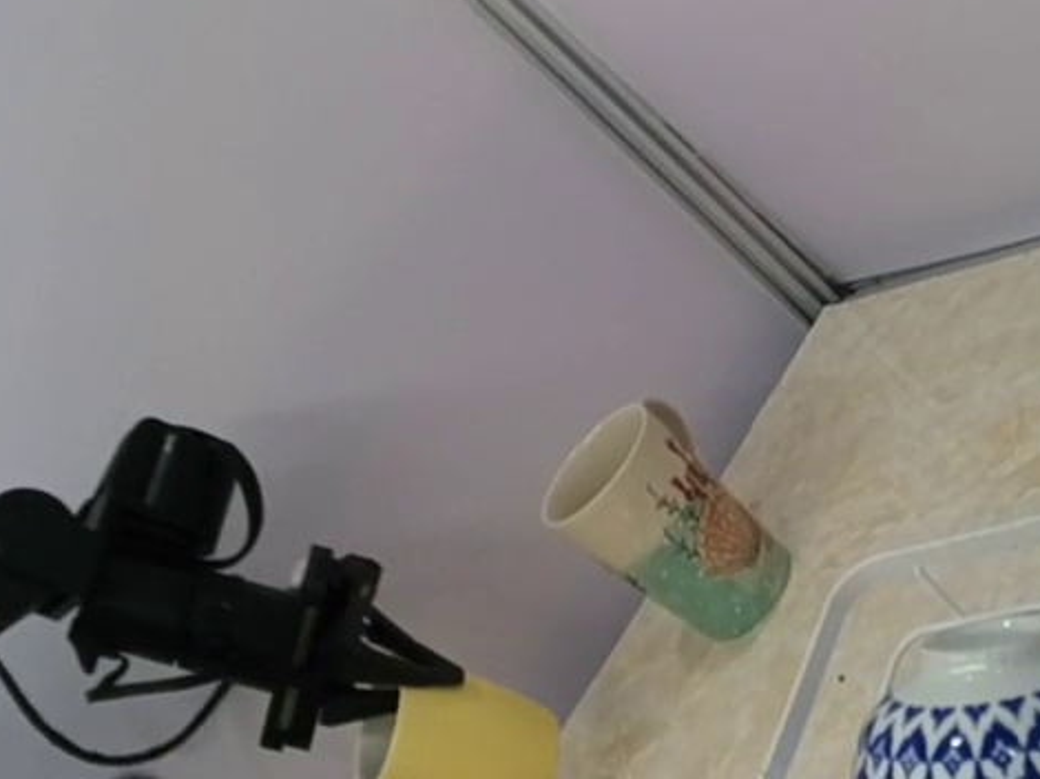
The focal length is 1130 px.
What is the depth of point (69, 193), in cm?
70.4
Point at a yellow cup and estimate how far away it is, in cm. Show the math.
Pixel: (476, 729)
Endpoints: (361, 728), (558, 728)
Size in pixels = 558 - 361 = 197 px
Real size ≈ 11.3 cm
Distance from the camera = focal length × real size / size in pixels = 1130 × 11.3 / 197 = 64.8 cm
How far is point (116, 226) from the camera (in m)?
0.716
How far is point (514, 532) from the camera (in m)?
0.815
